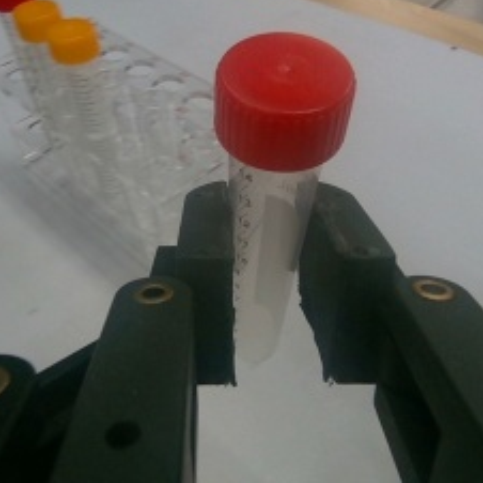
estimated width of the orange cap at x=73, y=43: 20 mm.
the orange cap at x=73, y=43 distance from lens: 188 mm.
